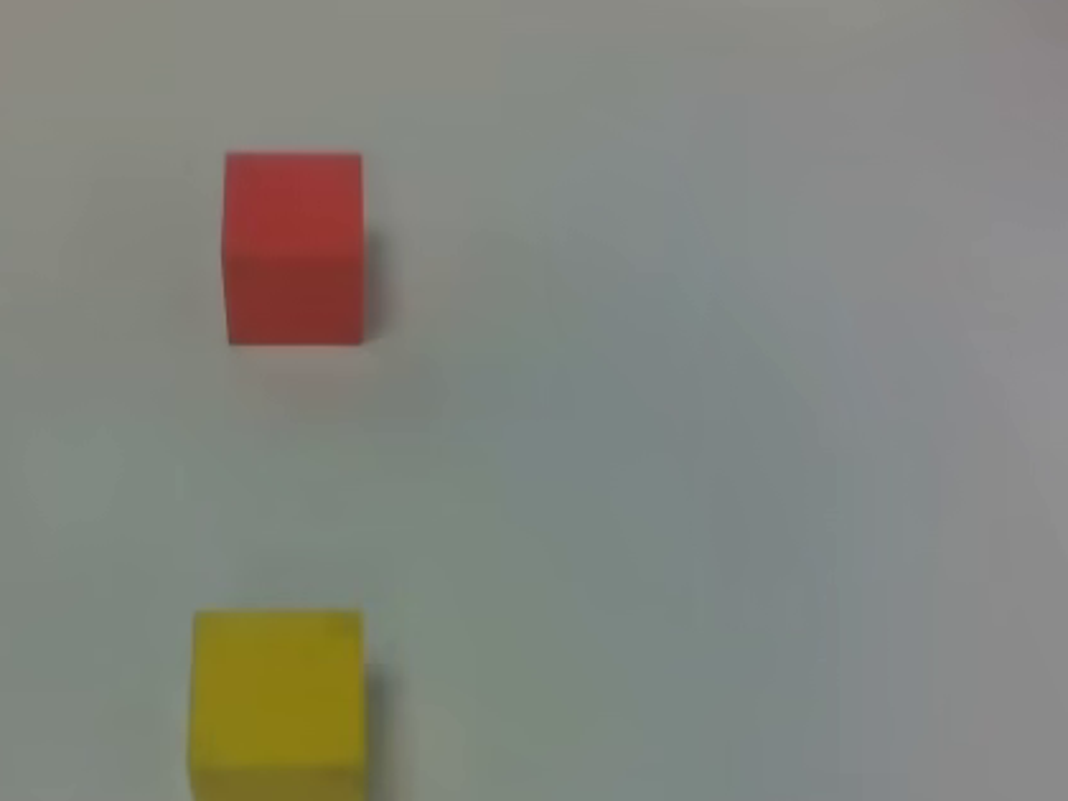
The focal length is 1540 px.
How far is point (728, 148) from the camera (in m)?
0.518
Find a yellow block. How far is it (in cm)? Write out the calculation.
Location: (280, 718)
Edges: (189, 722), (367, 722)
Span in the image = 367 - 189 = 178 px
Physical span: about 4.0 cm
Distance = focal length * physical span / span in the image = 1540 * 4.0 / 178 = 34.6 cm
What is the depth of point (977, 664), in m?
0.405
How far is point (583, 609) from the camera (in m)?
0.412
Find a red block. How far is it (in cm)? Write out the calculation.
Location: (293, 242)
Edges: (294, 153), (294, 344)
Span in the image = 344 - 153 = 191 px
Physical span: about 5.5 cm
Distance = focal length * physical span / span in the image = 1540 * 5.5 / 191 = 44.3 cm
